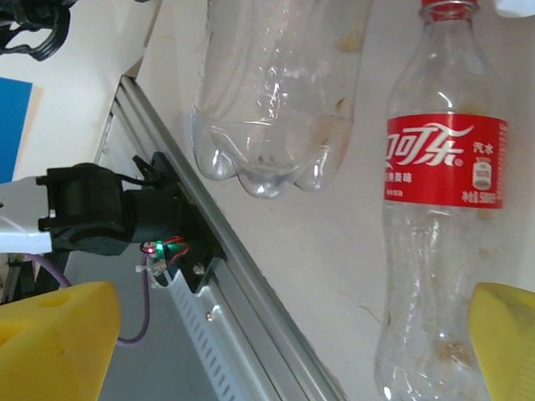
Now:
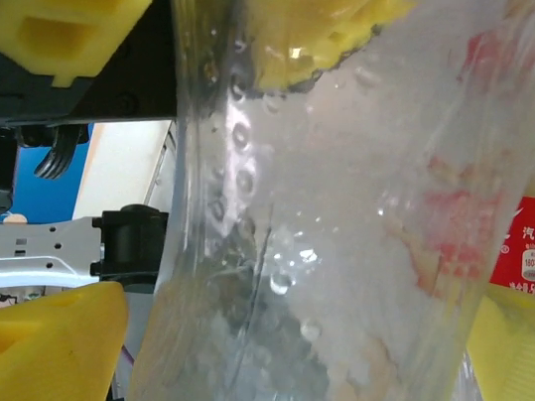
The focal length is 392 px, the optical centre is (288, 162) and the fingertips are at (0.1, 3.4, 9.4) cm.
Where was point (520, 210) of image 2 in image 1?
[471, 128]
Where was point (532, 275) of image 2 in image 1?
[481, 184]
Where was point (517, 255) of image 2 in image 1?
[469, 167]
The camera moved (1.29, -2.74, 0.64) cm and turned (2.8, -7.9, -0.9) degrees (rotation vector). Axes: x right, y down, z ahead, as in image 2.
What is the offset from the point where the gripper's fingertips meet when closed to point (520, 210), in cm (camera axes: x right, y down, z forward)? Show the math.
In image 1: (471, 128)
Lens distortion: small
With the camera's turn undone = (471, 128) rotated by (-2.8, 7.9, 0.9) degrees = (542, 149)
Parallax in y = 149 − 210 = -61 px
Pixels from centre = 149 − 162 = -13 px
Depth = (focal length × move down − pixels from centre × move ahead) / parallax = (392 × (-2.74) − (-13) × 0.64) / (-61) = (-1074.08 − (-8.32)) / (-61) = -1065.76 / (-61) = 17.5 cm
Right of the camera = (x − centre x) × depth / focal length = (520 − 288) × 17.5 / 392 = 10.4 cm
Down from the camera = (y − centre y) × depth / focal length = (210 − 162) × 17.5 / 392 = 2.1 cm
Offset = (right, down, depth) − fingertips = (10.4, 2.1, 17.5) − (0.1, 3.4, 9.4) = (10.3, -1.3, 8.1) cm
Would the fingertips close on that exact spot? no
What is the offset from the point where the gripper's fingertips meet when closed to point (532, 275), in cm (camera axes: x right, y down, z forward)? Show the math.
In image 1: (481, 184)
Lens distortion: small
With the camera's turn undone = (481, 184) rotated by (-2.8, 7.9, 0.9) degrees = (554, 210)
Parallax in y = 210 − 275 = -65 px
Pixels from centre = 210 − 162 = 48 px
Depth = (focal length × move down − pixels from centre × move ahead) / parallax = (392 × (-2.74) − 48 × 0.64) / (-65) = (-1074.08 − 30.72) / (-65) = -1104.8 / (-65) = 17.0 cm
Right of the camera ≈ 10.8 cm
Down from the camera ≈ 4.9 cm
Offset = (right, down, depth) − fingertips = (10.8, 4.9, 17.0) − (0.1, 3.4, 9.4) = (10.7, 1.5, 7.6) cm
Would the fingertips close on that exact spot? no
